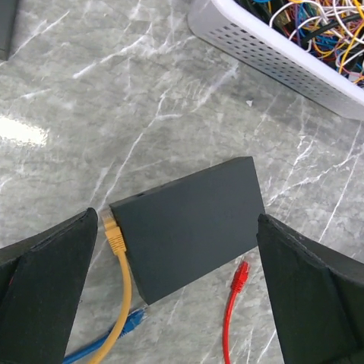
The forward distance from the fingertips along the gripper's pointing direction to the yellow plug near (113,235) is 1.9 in.
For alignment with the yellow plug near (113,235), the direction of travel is left.
